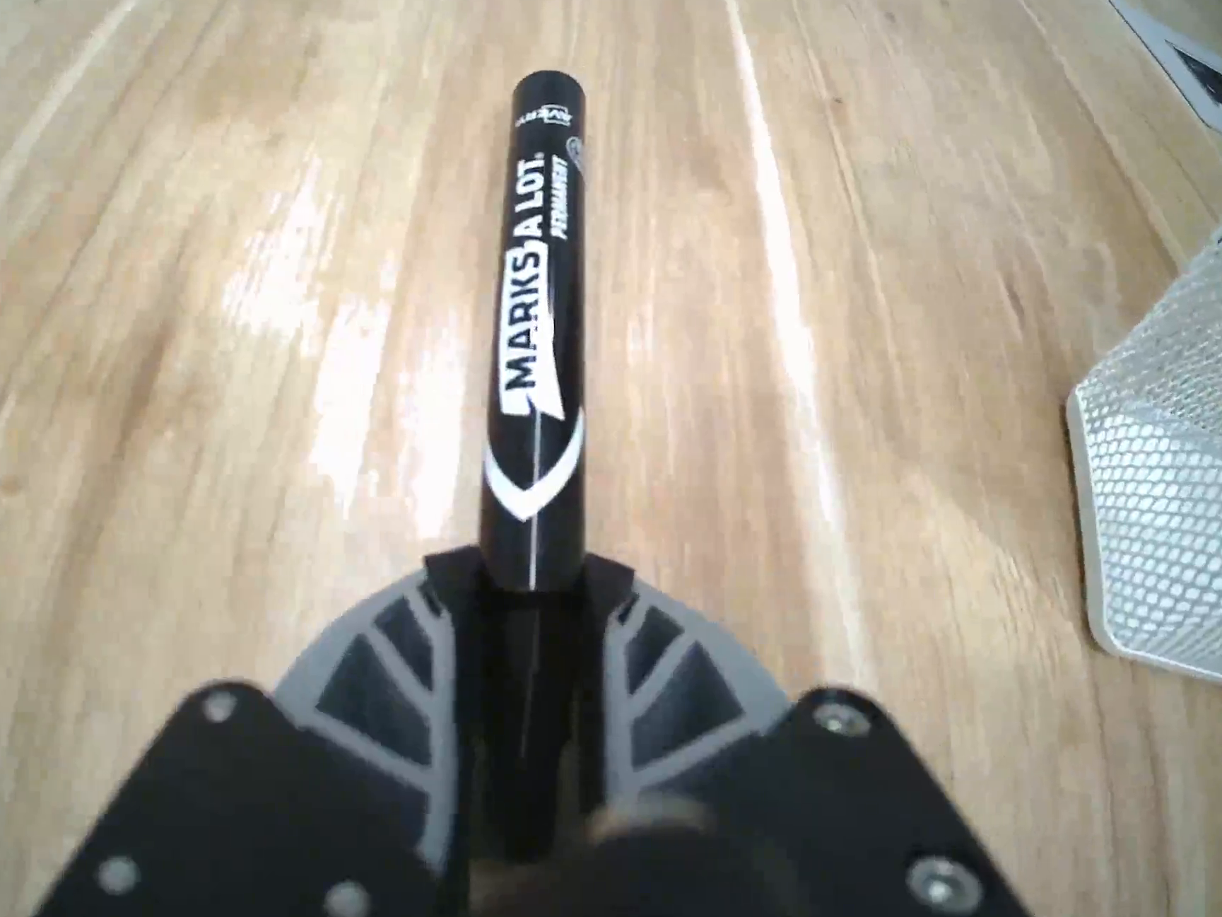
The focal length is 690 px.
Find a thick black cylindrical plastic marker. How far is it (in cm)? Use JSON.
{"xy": [534, 534], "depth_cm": 11.3}
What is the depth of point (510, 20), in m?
0.21
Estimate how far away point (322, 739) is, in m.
0.07
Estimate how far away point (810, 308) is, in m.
0.17
